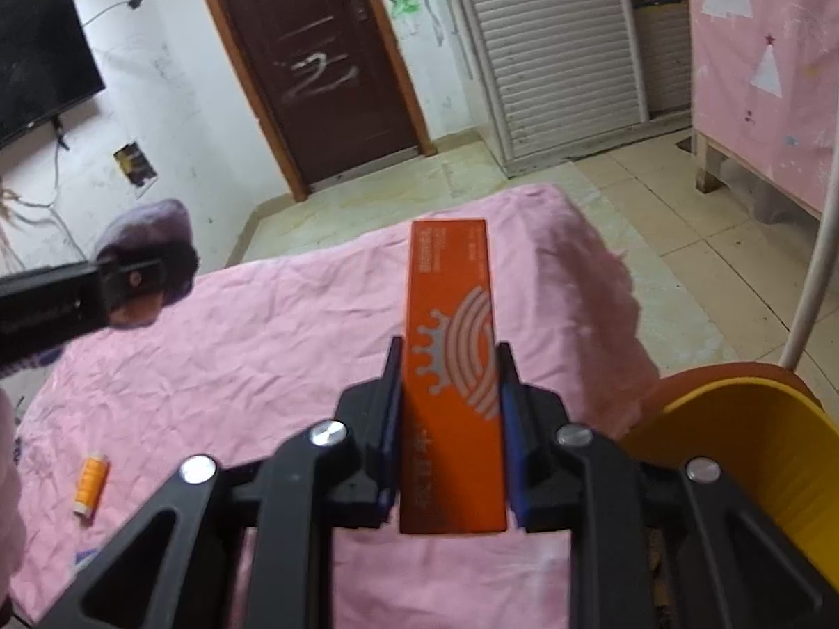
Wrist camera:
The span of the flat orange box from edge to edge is 0.02 metres.
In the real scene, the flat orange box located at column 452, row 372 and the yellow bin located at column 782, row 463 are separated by 0.36 metres, point to point.
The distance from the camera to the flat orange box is 0.10 metres.
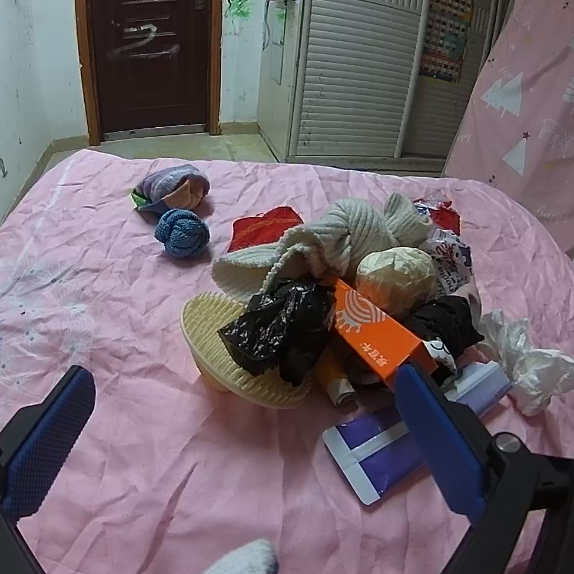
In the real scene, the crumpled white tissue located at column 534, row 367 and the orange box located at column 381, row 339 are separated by 0.11 metres, point to point.
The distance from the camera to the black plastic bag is 0.16 metres.
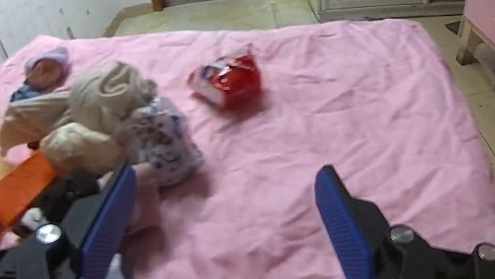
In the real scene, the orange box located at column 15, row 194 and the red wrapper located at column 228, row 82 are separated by 0.17 metres, point to point.
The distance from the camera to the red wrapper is 0.24 metres.
